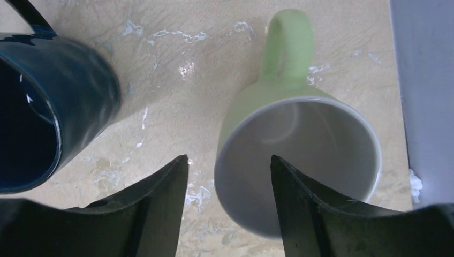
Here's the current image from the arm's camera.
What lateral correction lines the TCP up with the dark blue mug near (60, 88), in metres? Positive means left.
+0.091
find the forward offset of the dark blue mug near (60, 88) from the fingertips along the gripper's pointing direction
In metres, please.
0.021
